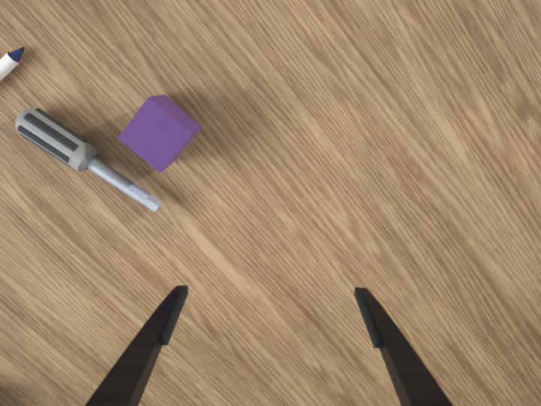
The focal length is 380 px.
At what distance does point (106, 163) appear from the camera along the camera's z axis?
0.886ft

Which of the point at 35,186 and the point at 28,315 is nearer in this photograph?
the point at 35,186

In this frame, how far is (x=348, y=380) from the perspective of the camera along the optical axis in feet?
1.064

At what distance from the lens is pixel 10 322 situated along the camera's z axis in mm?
314

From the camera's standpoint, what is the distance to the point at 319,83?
250 millimetres

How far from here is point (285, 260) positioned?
29.0cm

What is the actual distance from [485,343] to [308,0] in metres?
0.289

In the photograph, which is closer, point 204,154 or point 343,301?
point 204,154

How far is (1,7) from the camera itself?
0.789ft

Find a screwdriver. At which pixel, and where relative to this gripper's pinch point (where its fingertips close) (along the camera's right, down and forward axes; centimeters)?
(76, 152), offset (-12.6, -7.1, 8.0)

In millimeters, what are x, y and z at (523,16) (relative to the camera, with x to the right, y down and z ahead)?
(155, -114, 235)

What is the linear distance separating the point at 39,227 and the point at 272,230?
0.174 metres

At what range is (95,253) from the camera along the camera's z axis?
29.2cm

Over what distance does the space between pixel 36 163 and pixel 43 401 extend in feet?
0.709

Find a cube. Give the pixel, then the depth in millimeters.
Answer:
(159, 131), 230 millimeters

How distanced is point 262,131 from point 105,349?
0.733 ft

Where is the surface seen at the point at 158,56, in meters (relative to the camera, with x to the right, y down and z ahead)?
(-0.072, -0.094, 0.247)

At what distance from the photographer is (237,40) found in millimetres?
243

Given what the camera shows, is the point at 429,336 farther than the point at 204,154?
Yes
